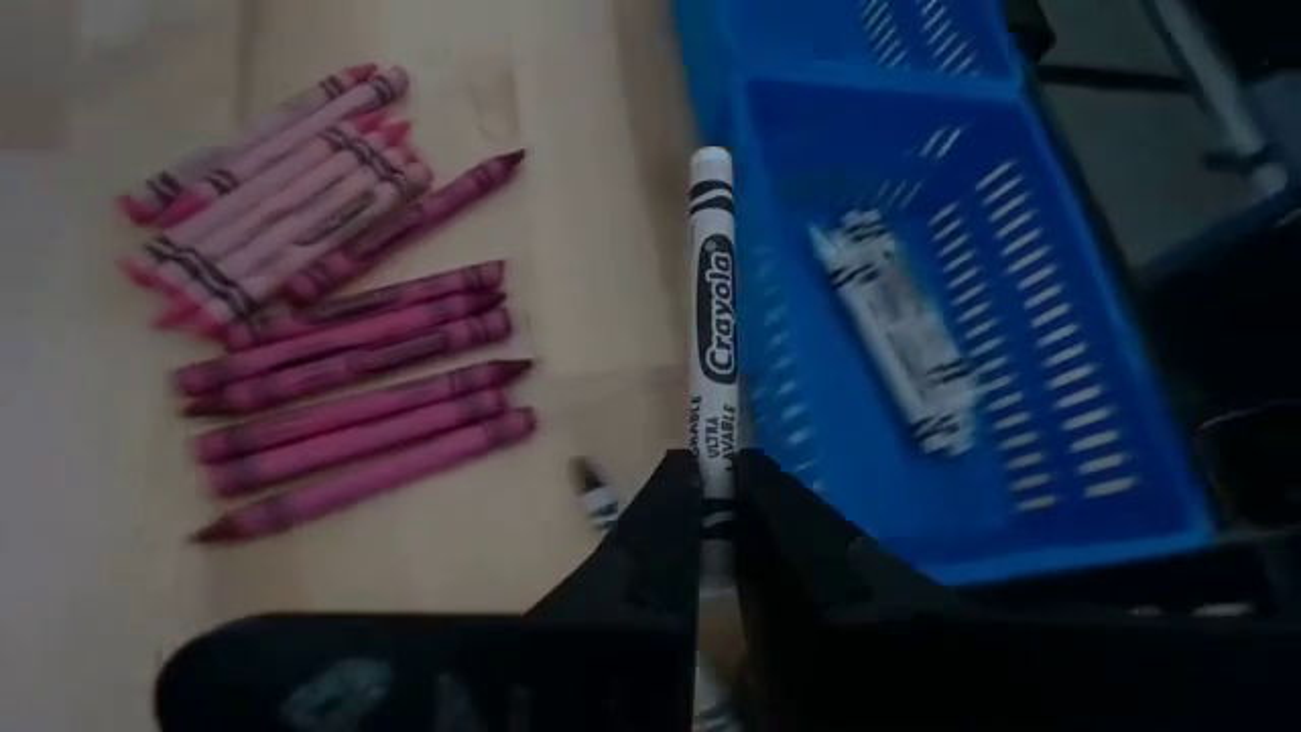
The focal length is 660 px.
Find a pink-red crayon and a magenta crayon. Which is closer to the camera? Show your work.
Pink-red crayon: at (436, 210), depth ≈ 21.2 cm
Magenta crayon: at (143, 204), depth ≈ 18.8 cm
Compare the depths: 18.8 < 21.2
Closer to the camera: magenta crayon
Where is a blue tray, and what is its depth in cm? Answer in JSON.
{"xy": [1072, 491], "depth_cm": 20.6}
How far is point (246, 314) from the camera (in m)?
0.184
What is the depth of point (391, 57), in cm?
23.4
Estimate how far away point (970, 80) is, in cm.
22.1
